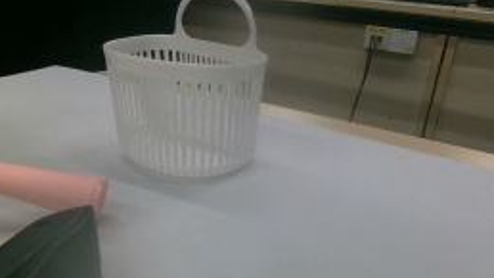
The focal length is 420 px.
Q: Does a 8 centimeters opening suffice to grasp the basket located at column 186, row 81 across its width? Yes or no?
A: no
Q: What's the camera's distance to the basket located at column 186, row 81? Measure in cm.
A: 29.7
